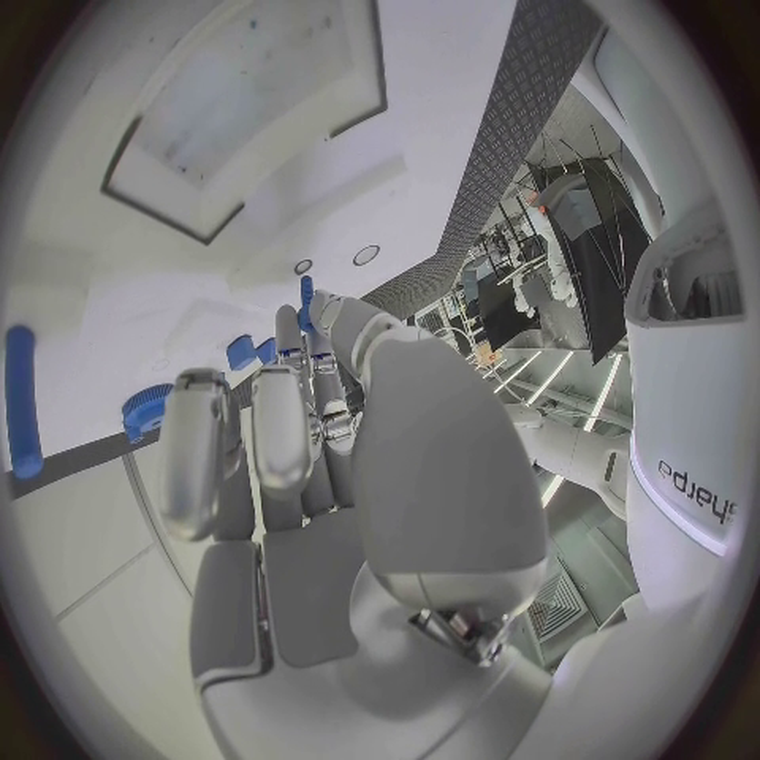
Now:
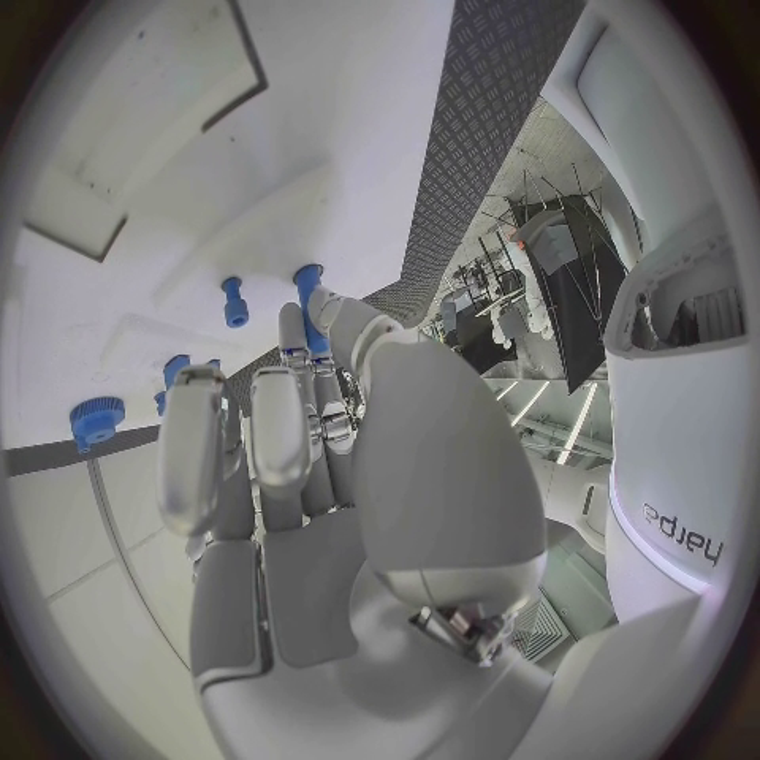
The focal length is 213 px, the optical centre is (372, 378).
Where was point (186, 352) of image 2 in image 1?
[249, 332]
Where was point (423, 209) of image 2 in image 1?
[463, 192]
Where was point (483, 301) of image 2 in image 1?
[505, 268]
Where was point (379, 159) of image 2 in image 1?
[435, 154]
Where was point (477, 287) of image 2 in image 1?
[498, 254]
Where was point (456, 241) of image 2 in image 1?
[487, 215]
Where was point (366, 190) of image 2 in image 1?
[421, 180]
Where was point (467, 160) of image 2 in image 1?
[503, 149]
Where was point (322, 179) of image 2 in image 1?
[391, 173]
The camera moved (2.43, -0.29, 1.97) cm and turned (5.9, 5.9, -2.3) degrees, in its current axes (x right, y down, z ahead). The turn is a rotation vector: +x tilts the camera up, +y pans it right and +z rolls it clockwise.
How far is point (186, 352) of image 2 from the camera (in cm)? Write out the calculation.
Match in image 1: (249, 332)
Lens distortion: too large to triangulate
Depth: about 12.1 cm
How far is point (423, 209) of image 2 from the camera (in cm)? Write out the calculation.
Match in image 1: (463, 192)
Lens distortion: too large to triangulate
Depth: about 13.2 cm
